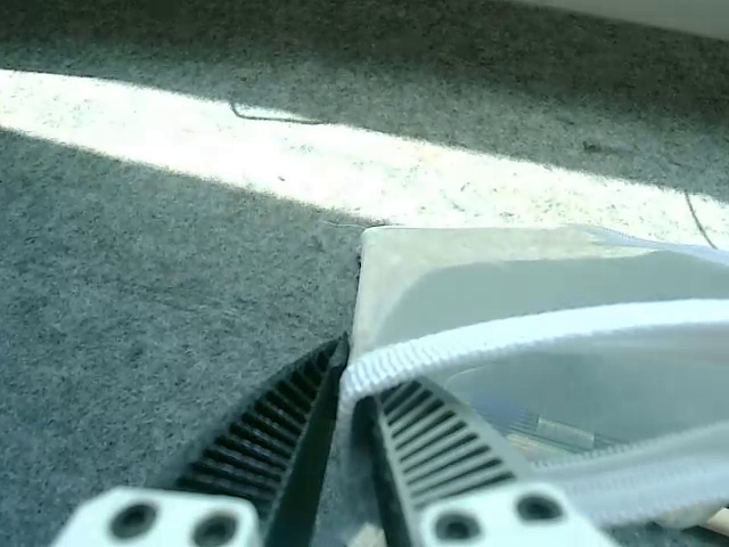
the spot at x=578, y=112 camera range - 0.357 m
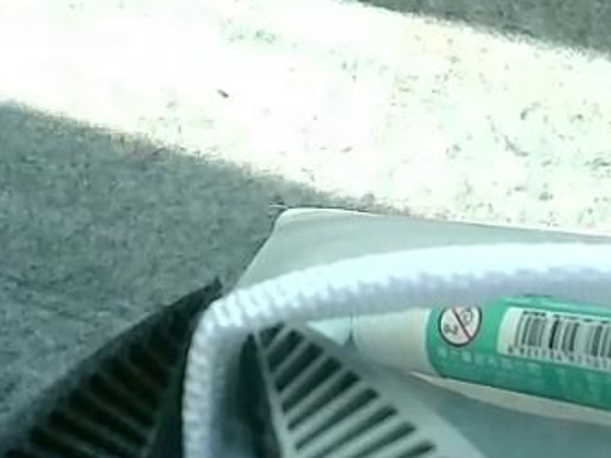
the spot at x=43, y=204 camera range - 0.292 m
